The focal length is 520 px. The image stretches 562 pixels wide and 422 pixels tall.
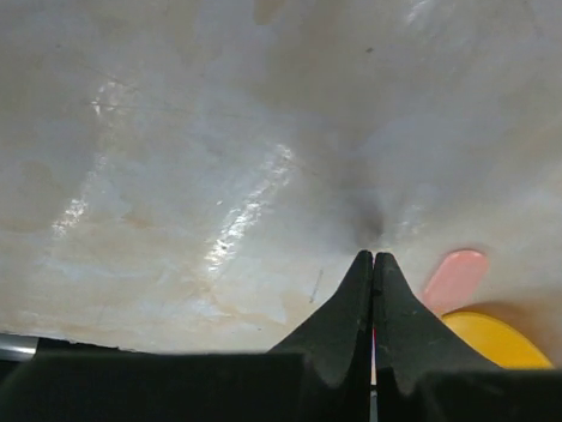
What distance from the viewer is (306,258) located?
0.154 meters

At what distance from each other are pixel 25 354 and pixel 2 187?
0.266 ft

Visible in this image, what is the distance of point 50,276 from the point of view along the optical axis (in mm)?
156

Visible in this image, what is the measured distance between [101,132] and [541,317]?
16.8 cm

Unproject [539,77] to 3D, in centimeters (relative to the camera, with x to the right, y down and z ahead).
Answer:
(5.7, -3.0, 10.6)

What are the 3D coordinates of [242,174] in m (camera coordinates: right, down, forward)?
(-0.009, -0.009, 0.127)

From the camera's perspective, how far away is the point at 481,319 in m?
0.183

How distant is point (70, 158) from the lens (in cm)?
12.3

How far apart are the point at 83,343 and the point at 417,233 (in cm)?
11.7

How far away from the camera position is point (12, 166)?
0.408 feet

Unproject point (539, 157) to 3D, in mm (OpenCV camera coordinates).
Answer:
(67, -14, 124)

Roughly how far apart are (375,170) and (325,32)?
0.132ft

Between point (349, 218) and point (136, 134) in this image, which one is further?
point (349, 218)

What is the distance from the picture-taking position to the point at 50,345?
7.37 inches

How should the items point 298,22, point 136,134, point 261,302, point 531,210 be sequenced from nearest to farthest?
point 298,22 → point 136,134 → point 531,210 → point 261,302

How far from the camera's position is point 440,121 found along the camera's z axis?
115mm

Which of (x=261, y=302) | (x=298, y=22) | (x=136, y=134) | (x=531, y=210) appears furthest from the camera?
(x=261, y=302)

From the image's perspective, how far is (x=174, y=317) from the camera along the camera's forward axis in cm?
17.6

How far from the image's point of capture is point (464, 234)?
148 millimetres

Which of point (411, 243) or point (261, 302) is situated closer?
point (411, 243)

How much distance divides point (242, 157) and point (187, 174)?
0.55 inches

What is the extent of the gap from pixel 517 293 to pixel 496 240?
37mm
